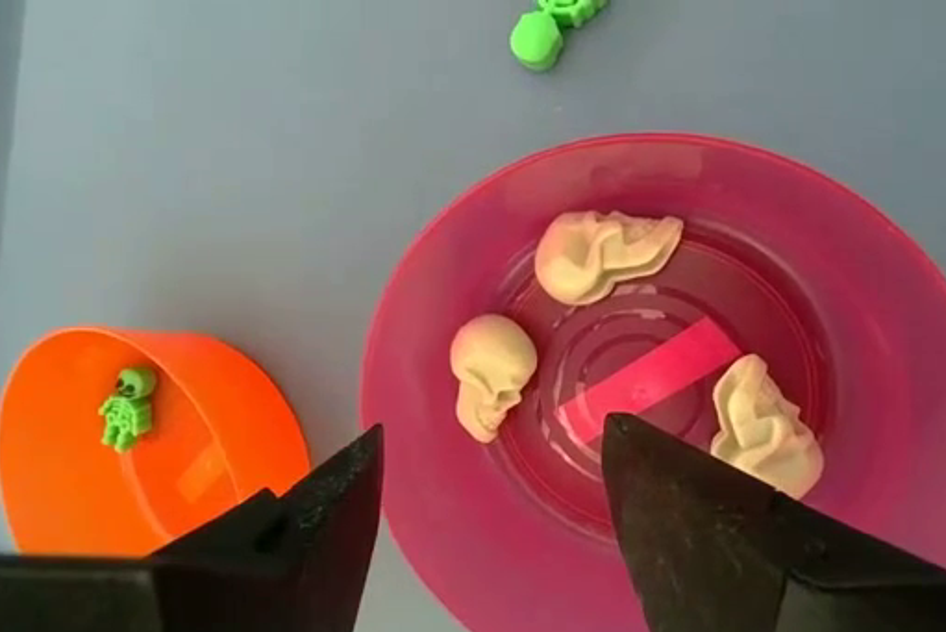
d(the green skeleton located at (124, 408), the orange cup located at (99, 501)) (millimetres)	42
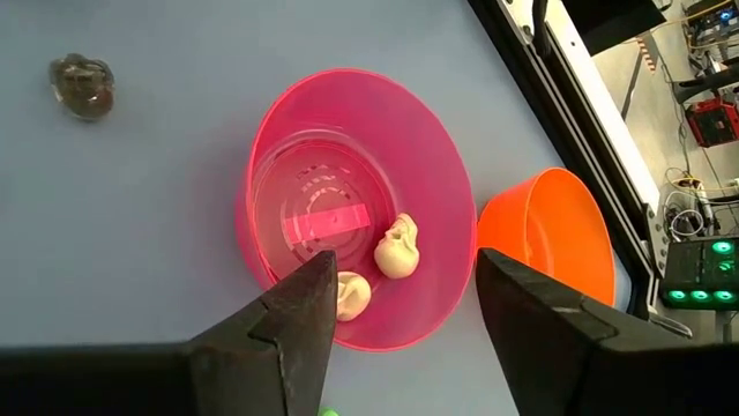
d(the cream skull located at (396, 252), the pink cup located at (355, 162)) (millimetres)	55
